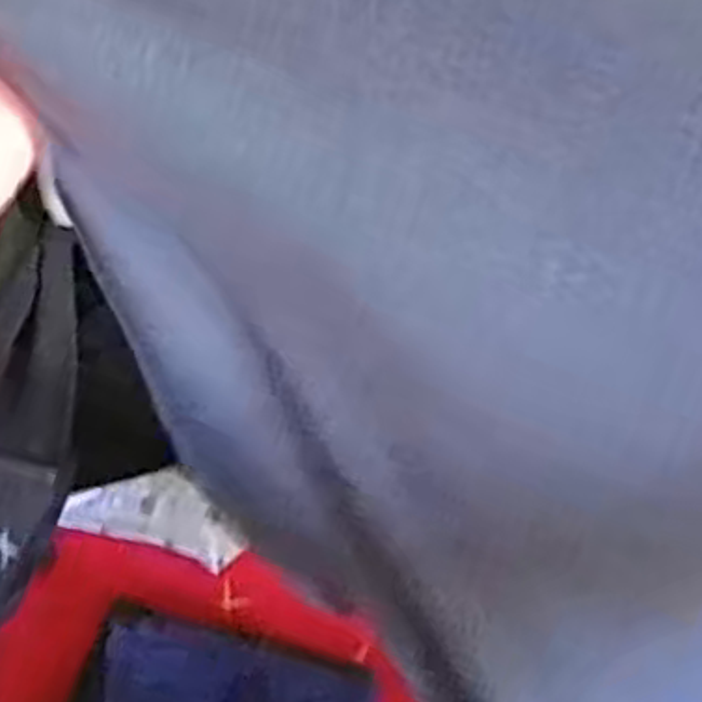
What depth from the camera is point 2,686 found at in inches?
30.24

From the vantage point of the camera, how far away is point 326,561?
1.459 ft

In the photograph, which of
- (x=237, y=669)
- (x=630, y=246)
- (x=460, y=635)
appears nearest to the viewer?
(x=630, y=246)

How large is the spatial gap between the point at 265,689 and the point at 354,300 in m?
0.45

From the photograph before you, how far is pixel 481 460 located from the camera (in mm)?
353

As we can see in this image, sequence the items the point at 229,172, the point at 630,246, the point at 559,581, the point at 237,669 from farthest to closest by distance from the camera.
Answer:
the point at 237,669 > the point at 559,581 > the point at 229,172 > the point at 630,246

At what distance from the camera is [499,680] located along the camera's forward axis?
44.2 cm

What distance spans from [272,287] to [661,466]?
0.13 metres

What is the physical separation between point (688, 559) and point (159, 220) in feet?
0.66

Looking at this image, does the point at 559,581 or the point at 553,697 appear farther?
the point at 553,697

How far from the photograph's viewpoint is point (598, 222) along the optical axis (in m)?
0.29

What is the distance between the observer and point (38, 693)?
773mm

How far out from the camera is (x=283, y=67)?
1.003ft

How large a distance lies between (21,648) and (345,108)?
0.58 meters

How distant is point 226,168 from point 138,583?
511 millimetres

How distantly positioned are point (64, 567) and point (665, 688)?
466mm

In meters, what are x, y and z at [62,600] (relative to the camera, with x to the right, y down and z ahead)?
(-0.193, 0.167, 0.787)

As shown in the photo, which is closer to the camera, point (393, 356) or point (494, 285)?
point (494, 285)

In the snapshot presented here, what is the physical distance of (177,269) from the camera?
378 millimetres

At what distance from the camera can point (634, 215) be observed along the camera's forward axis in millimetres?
284

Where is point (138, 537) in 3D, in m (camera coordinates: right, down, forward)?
(-0.144, 0.127, 0.798)

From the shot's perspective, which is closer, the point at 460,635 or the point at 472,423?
the point at 472,423

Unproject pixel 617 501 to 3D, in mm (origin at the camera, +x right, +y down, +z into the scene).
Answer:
(79, 45, 348)
